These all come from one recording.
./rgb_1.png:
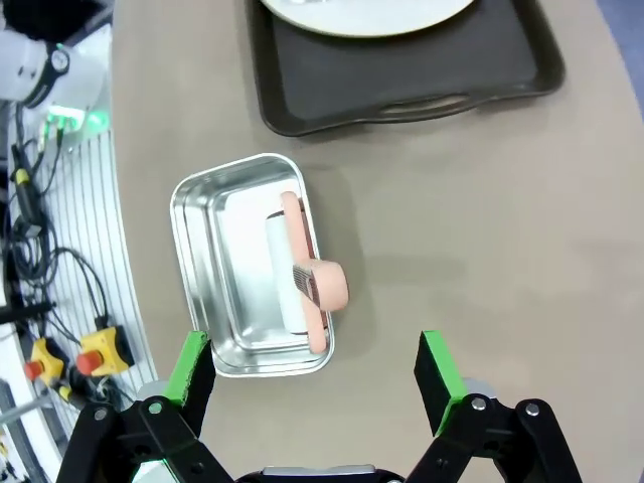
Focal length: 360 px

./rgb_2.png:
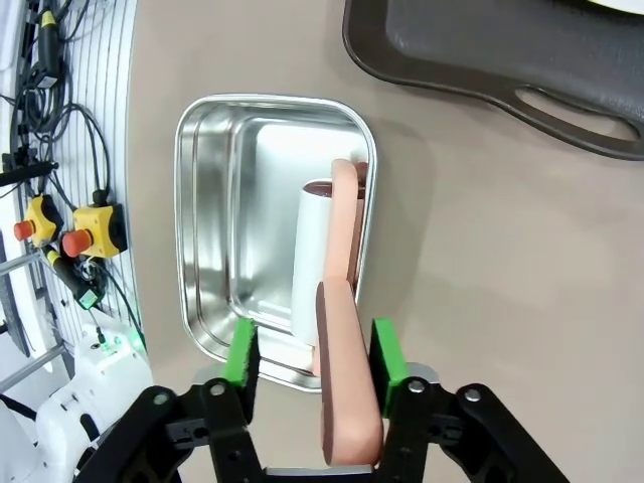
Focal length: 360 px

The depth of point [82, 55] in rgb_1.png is 19.8 inches.
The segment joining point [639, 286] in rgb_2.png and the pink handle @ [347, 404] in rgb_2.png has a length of 8.9 inches.
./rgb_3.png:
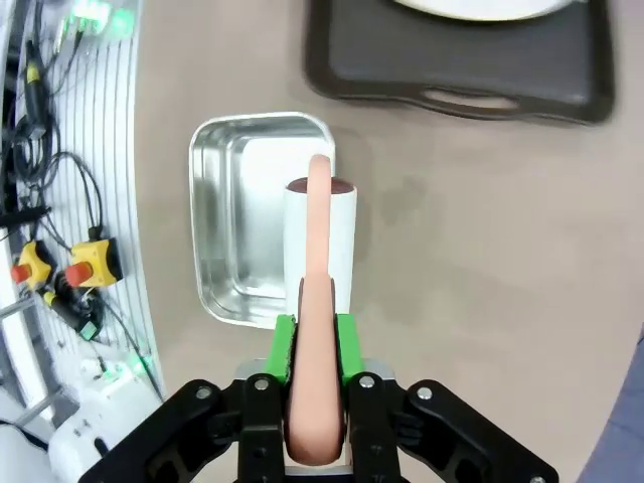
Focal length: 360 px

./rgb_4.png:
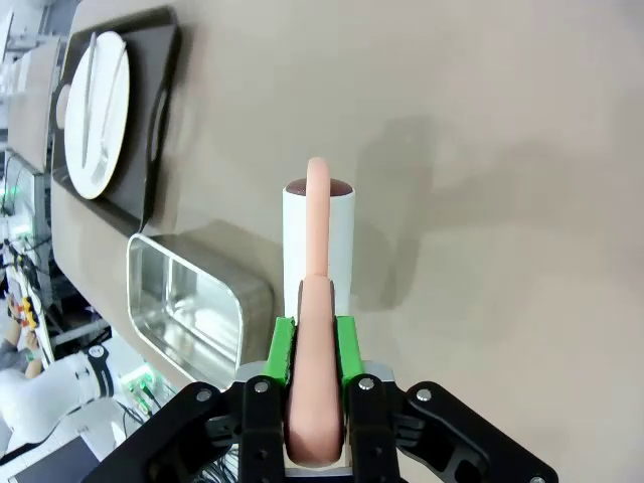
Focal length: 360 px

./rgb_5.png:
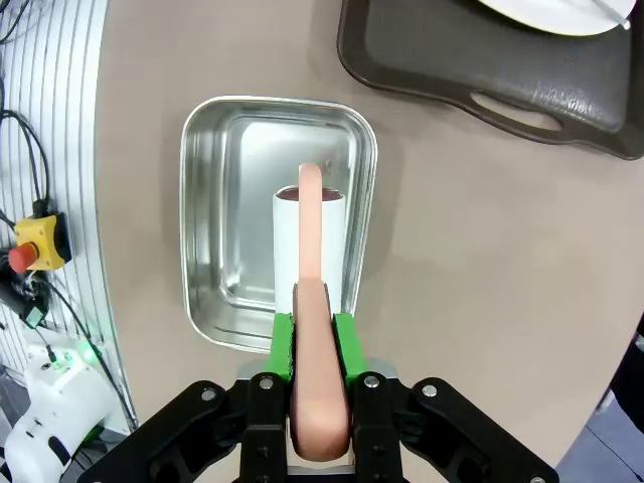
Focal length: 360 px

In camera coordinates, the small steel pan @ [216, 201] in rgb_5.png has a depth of 11.2 inches.
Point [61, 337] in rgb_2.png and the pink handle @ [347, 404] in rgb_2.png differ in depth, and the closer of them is the pink handle @ [347, 404] in rgb_2.png.
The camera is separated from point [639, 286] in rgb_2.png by 7.3 inches.
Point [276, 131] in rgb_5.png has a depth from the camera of 10.7 inches.
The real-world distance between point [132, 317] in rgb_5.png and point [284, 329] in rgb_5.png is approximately 10.9 inches.
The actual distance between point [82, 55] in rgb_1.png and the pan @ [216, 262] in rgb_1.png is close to 20.6 inches.
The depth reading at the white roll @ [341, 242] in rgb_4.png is 7.8 inches.
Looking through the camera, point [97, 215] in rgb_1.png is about 22.7 inches away.
